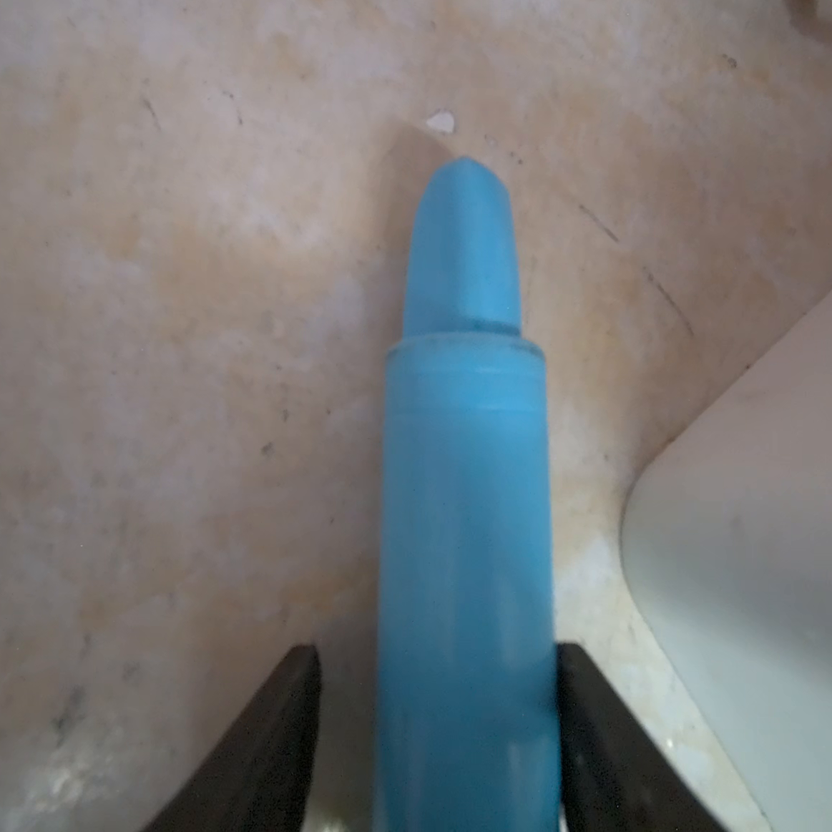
In end-effector terms, how much left/right and up/down until the tool tip points at the blue highlighter at 466,531?
[A] 1 cm to the right, 3 cm down
[B] 1 cm to the right, 3 cm up
Answer: [B] 1 cm to the right, 3 cm up
